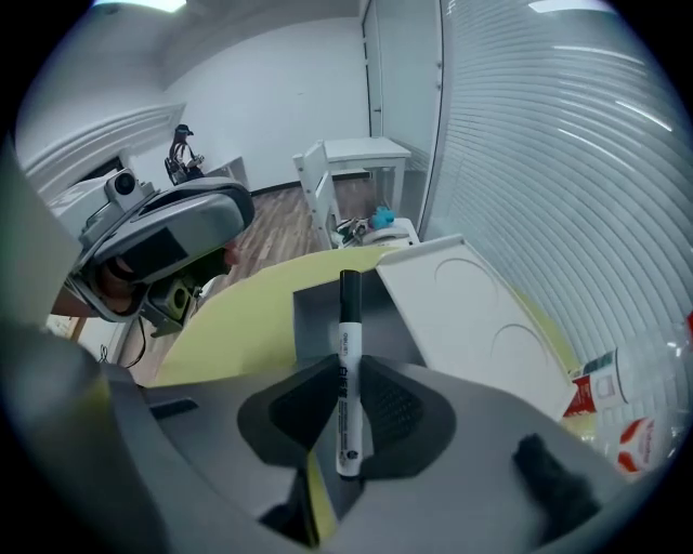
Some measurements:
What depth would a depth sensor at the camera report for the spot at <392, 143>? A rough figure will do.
~38 inches
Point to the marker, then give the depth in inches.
<345, 368>, 4 inches
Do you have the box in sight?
Yes
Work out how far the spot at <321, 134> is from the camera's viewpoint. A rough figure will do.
~78 inches
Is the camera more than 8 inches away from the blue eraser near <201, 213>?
Not in view
